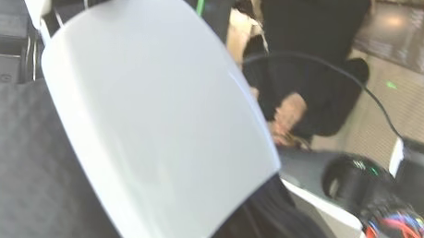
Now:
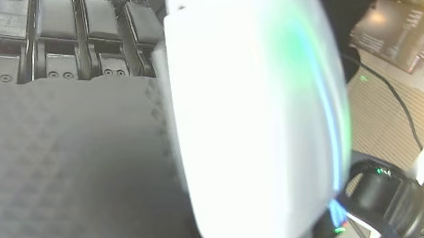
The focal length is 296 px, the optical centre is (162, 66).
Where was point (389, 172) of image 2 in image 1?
[363, 165]
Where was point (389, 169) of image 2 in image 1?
[362, 162]
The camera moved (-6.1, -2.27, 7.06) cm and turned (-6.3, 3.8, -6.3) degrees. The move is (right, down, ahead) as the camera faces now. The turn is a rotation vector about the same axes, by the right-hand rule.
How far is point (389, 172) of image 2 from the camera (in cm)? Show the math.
Same point in image 1: (363, 165)
Lens distortion: too large to triangulate
Estimated depth: about 40.1 cm
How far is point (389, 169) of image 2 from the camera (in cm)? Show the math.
Same point in image 1: (362, 162)
Lens distortion: too large to triangulate
Estimated depth: about 40.5 cm
